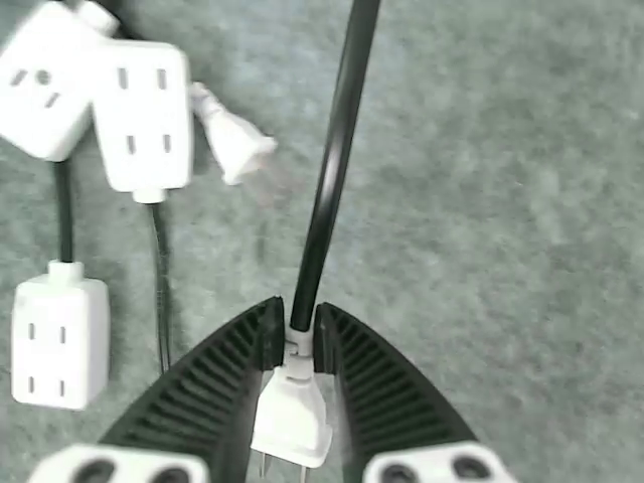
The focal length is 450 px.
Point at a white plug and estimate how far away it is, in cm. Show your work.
Position in the image: (142, 101)
Endpoints: (142, 41), (142, 202)
Apparent span = 202 − 41 = 161 px
Physical span ≈ 5.6 cm
Distance from the camera = focal length × physical span ÷ apparent span = 450 × 5.6 ÷ 161 = 15.7 cm
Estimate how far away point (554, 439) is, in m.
0.20
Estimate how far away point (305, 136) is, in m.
0.19
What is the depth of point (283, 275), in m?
0.19
